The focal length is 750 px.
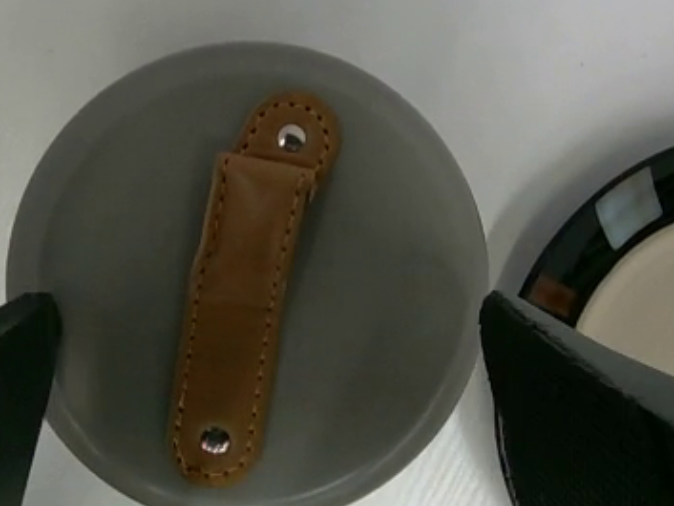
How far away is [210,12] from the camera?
1.008 ft

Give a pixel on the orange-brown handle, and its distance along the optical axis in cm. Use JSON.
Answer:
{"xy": [245, 310], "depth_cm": 15.5}

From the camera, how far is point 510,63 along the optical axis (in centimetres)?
32.4

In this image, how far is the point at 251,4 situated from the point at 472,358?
0.647 ft

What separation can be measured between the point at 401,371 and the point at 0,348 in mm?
88

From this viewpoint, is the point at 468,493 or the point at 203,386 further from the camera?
the point at 468,493

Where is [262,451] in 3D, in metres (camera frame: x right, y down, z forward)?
(-0.017, 0.044, 0.166)

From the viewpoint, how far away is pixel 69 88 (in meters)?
0.303

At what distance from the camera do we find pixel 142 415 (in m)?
0.164

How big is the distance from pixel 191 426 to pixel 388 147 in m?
0.074

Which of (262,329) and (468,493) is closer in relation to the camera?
(262,329)

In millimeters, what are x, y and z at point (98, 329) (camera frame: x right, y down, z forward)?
(-53, 17, 161)

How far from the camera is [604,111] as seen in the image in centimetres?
33.1

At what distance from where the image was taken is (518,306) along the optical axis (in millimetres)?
139

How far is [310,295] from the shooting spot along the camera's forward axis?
164 mm

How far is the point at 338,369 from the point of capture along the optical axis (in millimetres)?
167

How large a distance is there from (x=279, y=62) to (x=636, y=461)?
0.349 ft

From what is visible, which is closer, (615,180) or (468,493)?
(615,180)
